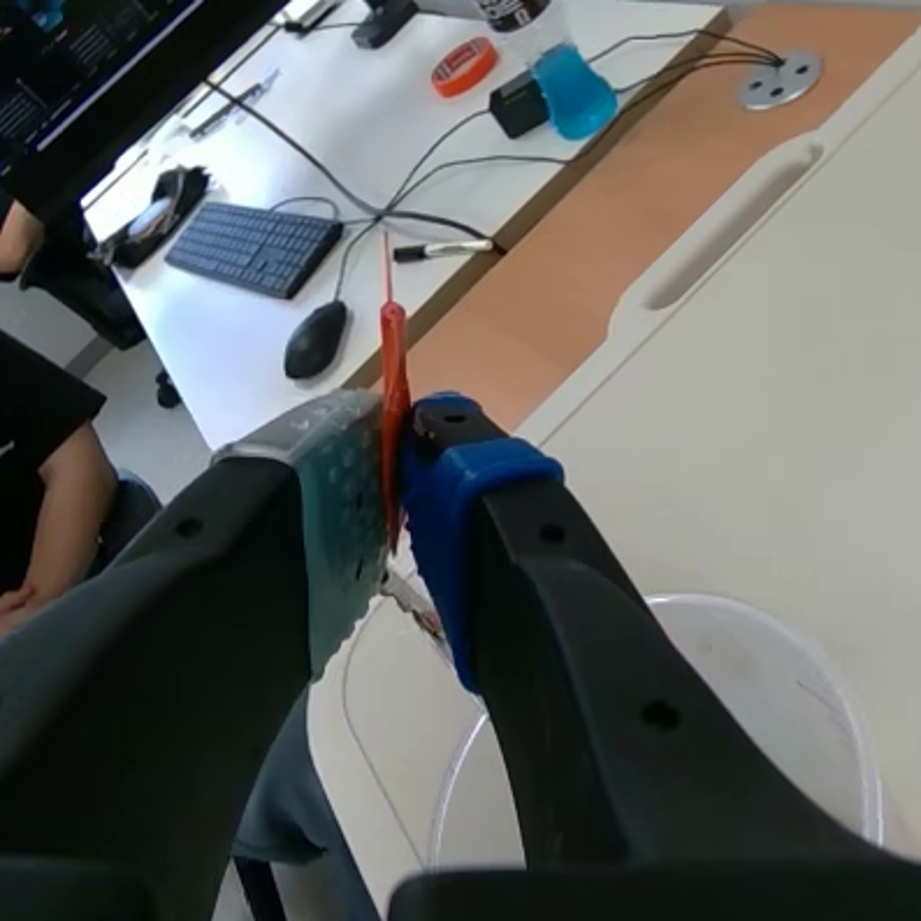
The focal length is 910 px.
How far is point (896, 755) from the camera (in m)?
0.233
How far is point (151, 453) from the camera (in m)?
2.572
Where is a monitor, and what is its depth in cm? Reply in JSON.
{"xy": [40, 49], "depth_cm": 111.2}
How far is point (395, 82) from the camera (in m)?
1.293
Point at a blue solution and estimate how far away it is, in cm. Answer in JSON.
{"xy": [581, 98], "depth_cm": 90.2}
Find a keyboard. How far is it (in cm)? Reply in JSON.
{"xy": [256, 249], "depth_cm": 117.0}
